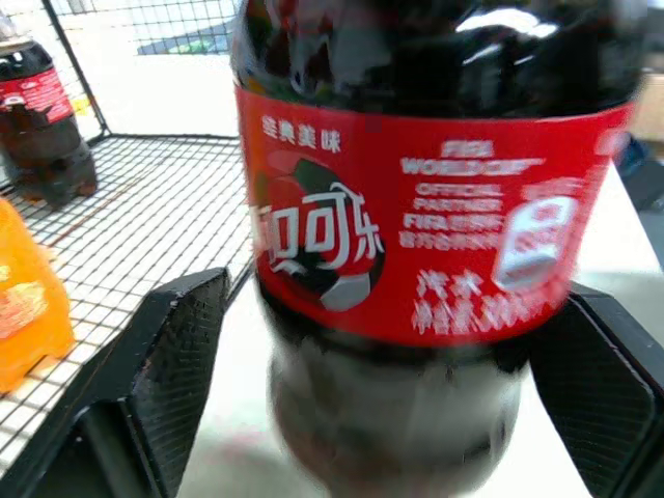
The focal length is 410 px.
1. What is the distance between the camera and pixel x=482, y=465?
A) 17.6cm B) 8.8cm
B
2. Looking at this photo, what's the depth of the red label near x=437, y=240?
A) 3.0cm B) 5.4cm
B
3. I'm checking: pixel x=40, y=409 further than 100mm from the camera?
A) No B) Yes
B
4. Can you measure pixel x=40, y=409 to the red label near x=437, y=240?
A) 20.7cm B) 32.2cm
A
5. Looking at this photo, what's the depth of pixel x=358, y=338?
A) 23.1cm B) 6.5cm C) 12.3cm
B
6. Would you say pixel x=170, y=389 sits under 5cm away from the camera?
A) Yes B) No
B
